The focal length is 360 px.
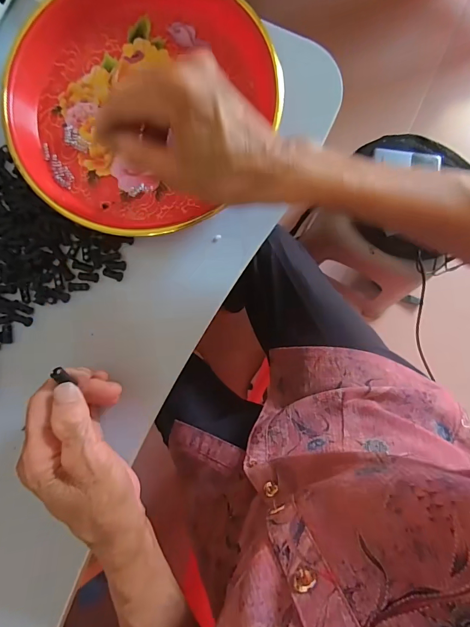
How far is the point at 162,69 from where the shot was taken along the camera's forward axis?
19.3cm

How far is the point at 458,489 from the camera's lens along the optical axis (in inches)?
7.13

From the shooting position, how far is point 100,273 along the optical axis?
0.999 ft

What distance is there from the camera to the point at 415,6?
3.989 ft

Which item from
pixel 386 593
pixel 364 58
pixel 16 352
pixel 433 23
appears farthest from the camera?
pixel 364 58

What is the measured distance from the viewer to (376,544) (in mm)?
205

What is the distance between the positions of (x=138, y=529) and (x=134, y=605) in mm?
53

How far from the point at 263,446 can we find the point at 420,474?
0.795ft

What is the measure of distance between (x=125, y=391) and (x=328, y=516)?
0.18 m

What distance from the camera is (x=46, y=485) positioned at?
0.23 m

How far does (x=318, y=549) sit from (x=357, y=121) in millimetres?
1436

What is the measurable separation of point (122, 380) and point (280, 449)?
21.6 centimetres

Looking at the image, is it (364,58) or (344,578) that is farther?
(364,58)

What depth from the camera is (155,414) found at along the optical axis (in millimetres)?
304

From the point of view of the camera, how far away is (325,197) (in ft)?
0.72

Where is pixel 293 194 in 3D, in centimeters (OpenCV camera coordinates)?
(3.6, -7.3, 22.0)

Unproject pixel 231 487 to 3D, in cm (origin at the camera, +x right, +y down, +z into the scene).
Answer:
(-0.4, 20.5, 42.1)

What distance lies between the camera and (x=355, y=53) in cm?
135.9

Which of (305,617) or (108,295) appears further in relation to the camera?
(108,295)

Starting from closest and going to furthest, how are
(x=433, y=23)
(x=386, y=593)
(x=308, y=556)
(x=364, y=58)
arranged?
(x=386, y=593) < (x=308, y=556) < (x=433, y=23) < (x=364, y=58)

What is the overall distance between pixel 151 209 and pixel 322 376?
0.945 feet

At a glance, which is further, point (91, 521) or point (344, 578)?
point (91, 521)

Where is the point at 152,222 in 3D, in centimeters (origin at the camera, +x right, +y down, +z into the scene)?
(-7.0, -7.7, 30.4)
